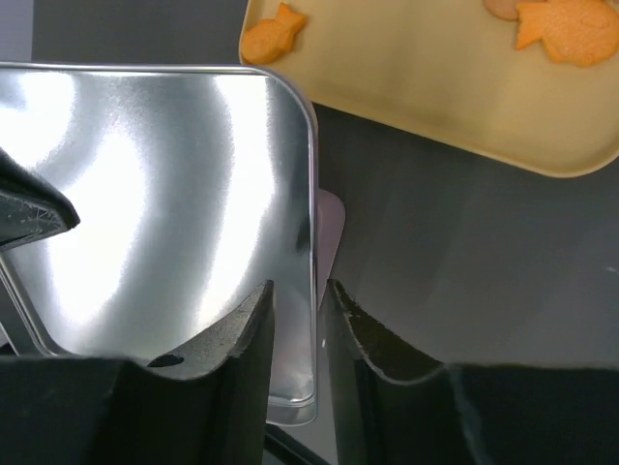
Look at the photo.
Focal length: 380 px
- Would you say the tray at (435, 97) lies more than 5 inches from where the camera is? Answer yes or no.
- yes
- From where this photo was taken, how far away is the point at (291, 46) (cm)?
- approximately 32.9 centimetres
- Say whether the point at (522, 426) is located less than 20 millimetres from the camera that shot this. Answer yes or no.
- no
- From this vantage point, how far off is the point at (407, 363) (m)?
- approximately 0.073 metres
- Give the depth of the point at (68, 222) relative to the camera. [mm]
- approximately 179 millimetres
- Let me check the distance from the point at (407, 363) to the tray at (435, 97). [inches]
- approximately 10.0 inches
